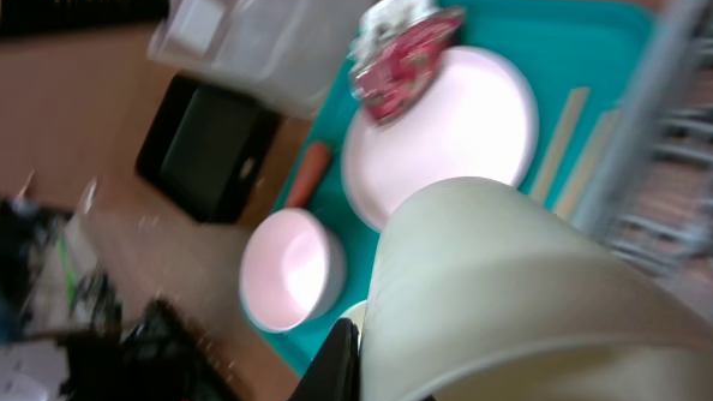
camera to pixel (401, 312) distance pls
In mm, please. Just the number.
86
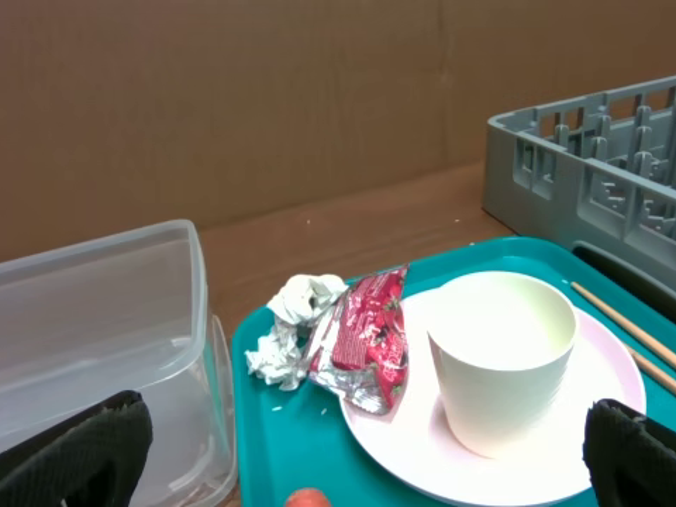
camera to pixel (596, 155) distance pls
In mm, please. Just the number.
547
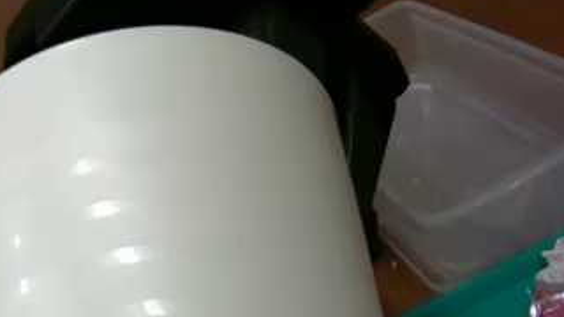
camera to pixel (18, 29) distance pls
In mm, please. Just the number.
134
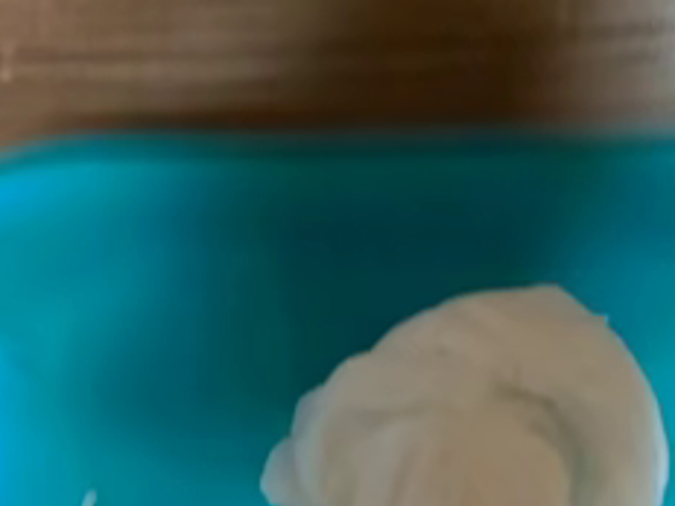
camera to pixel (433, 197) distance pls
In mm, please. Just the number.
96
